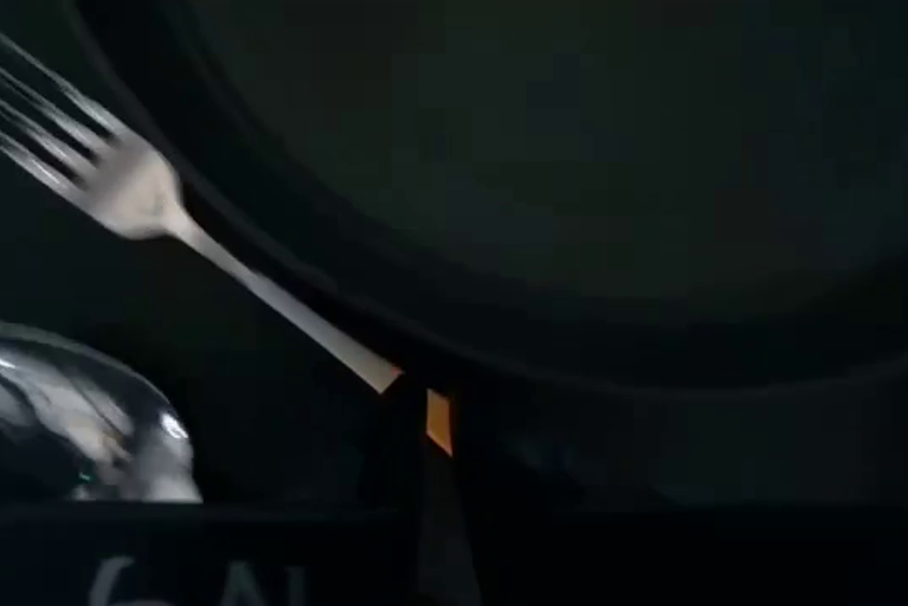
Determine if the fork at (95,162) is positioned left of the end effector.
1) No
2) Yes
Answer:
2
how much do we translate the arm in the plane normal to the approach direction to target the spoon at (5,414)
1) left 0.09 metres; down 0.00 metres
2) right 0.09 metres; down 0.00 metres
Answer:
1
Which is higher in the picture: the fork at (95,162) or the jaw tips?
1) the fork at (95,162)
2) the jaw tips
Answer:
1
